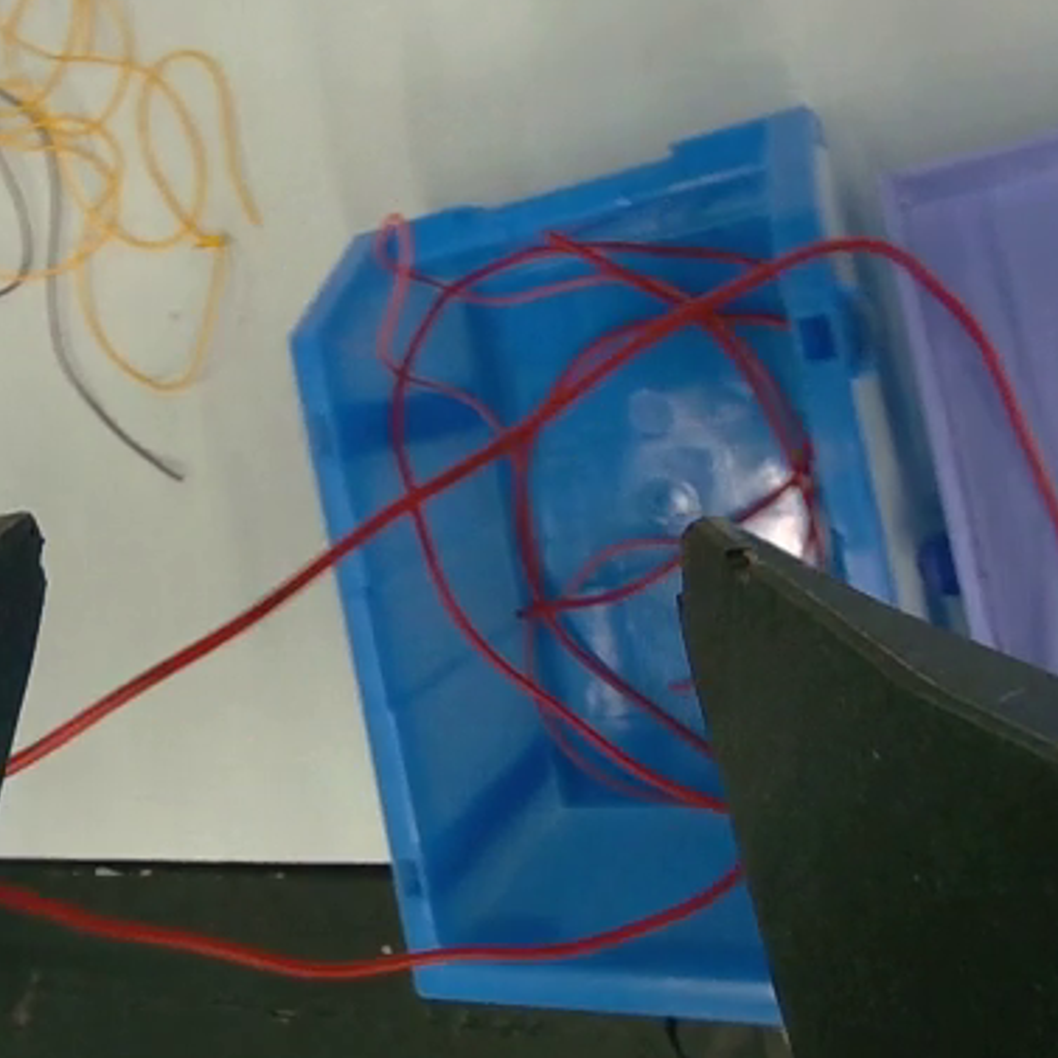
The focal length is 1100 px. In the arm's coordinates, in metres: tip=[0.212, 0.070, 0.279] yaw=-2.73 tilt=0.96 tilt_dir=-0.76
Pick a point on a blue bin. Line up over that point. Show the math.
Blue bin: at (517, 851)
Where the gripper would land: (734, 436)
Gap right in the picture: about -0.061 m
Gap up in the picture: about -0.140 m
Picture right, in the arm's axes = (cos(yaw), sin(yaw)) = (cos(-2.73), sin(-2.73)) = (-0.916, -0.400)
Picture up, in the arm's axes = (-sin(yaw), cos(yaw)) = (0.400, -0.916)
Move = gap right * picture right + gap up * picture up = -0.061 * (-0.916, -0.400) + (-0.140) * (0.400, -0.916) = (0.000, 0.153) m
Goal = tip + move = (0.212, 0.070) + (0.000, 0.153) = (0.212, 0.223) m
Distance to move = sqrt(0.000^2 + 0.153^2) = 0.153 m
Lined up to begin with (within 0.02 m)? 0.153 >= 0.02, so no
